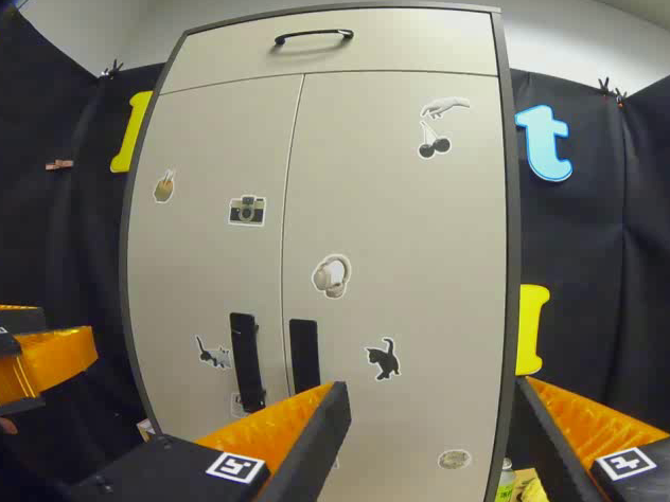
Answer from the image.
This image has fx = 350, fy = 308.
> depth of the point at (328, 216)
Report lengths in inches. Roughly is fine.
15
> Need to know the nearer one: the shoe cabinet at pixel (321, 266) or the point at (631, 227).
shoe cabinet at pixel (321, 266)
> Which is the far one, the point at (614, 79) or the point at (481, 460)?
point at (614, 79)
